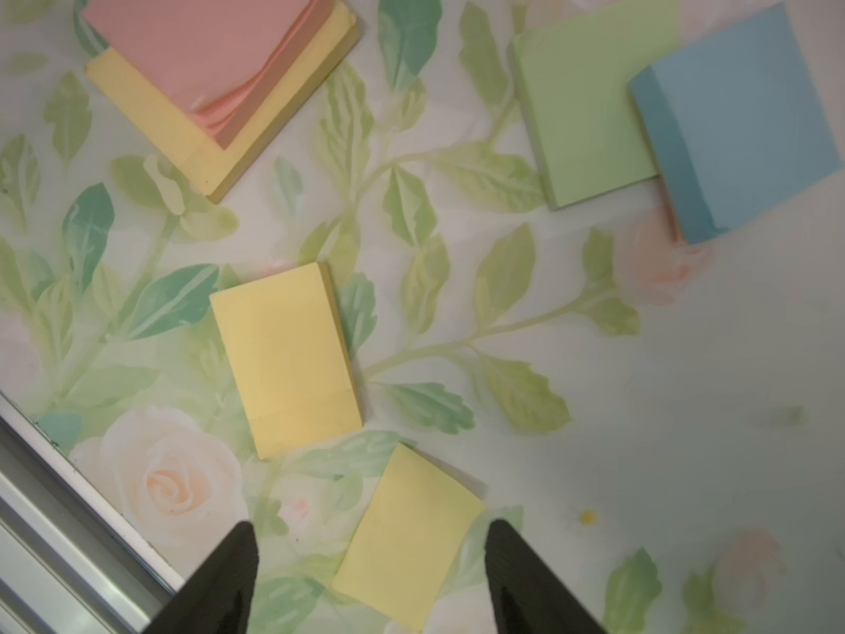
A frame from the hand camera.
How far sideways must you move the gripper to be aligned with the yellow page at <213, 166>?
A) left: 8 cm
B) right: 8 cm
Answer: A) left: 8 cm
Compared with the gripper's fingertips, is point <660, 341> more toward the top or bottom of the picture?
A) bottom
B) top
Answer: B) top
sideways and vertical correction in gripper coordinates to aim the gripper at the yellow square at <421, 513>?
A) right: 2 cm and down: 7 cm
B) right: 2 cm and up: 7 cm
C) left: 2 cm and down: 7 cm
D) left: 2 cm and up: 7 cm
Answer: A) right: 2 cm and down: 7 cm
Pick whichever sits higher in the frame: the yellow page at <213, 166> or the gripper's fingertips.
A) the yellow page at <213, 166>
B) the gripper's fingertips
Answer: A) the yellow page at <213, 166>
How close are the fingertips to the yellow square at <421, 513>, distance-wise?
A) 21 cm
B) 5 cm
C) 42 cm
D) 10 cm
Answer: D) 10 cm
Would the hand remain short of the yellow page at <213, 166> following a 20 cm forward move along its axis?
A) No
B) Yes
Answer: A) No
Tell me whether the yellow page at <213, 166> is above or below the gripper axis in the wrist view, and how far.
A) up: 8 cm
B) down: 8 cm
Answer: A) up: 8 cm
